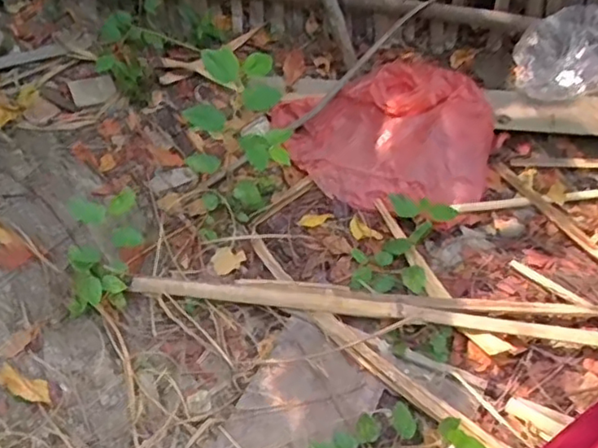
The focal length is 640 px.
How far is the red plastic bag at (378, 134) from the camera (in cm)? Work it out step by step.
Edges: (287, 141), (493, 140)
Physical size ≈ 37.4 cm
Size in pixels = √((493 − 287)² + (141 − 140)²) = 206 px
Distance from the camera = focal length × physical size ÷ size in pixels = 640 × 37.4 ÷ 206 = 116.2 cm
